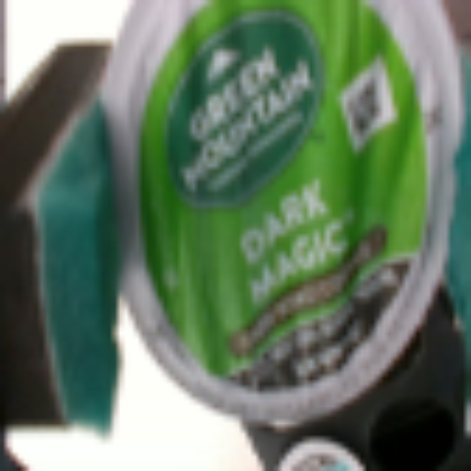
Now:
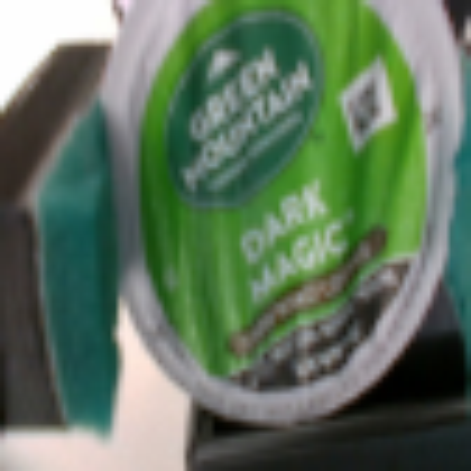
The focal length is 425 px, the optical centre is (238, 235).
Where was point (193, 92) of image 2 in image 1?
moved
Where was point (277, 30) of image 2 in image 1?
moved
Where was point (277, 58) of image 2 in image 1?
moved
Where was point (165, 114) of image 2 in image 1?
moved
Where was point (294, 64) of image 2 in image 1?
moved
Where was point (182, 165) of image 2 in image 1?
moved
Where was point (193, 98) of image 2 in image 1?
moved
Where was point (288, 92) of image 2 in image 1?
moved
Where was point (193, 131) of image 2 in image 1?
moved
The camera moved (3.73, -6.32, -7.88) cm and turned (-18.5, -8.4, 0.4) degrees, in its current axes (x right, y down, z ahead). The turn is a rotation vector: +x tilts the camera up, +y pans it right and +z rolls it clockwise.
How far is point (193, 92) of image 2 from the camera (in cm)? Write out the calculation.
In image 1: it moved, so can't triangulate
Depth: about 8.2 cm
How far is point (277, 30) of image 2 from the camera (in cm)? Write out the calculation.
In image 1: it moved, so can't triangulate
Depth: about 7.6 cm
